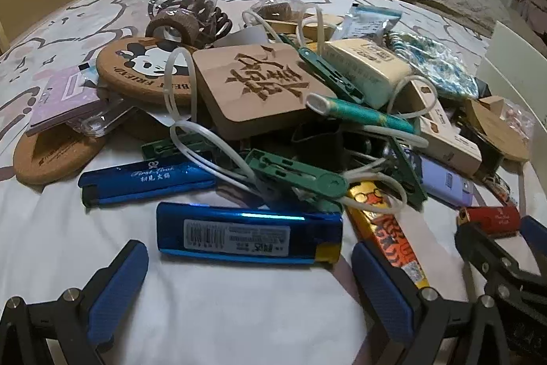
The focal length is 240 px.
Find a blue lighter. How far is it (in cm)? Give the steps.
Position in the image: (249, 238)
Opposite edges: (246, 261), (250, 208)
Size in the image = √((250 − 246)² + (261 − 208)²) = 53 px
Real size ≈ 2.2 cm
Depth = focal length × real size / size in the image = 240 × 2.2 / 53 = 10.0 cm
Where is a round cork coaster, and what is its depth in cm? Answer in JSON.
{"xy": [144, 68], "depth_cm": 13.1}
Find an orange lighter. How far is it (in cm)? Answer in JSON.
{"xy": [385, 230], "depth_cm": 10.2}
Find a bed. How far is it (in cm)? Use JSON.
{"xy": [211, 329], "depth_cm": 8.2}
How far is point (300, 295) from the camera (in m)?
0.091
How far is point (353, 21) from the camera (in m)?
0.206
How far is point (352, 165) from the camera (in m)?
0.125
